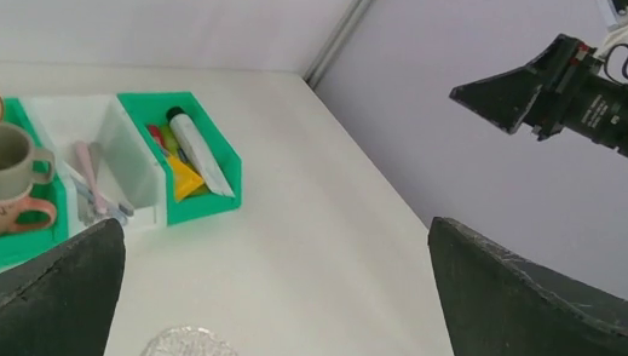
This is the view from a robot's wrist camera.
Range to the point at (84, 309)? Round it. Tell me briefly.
Estimated at 0.11 meters.
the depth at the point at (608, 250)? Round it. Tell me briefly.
0.84 meters, roughly.
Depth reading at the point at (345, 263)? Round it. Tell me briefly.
0.79 meters or so.
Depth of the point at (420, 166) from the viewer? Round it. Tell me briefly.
It's 1.03 meters away.
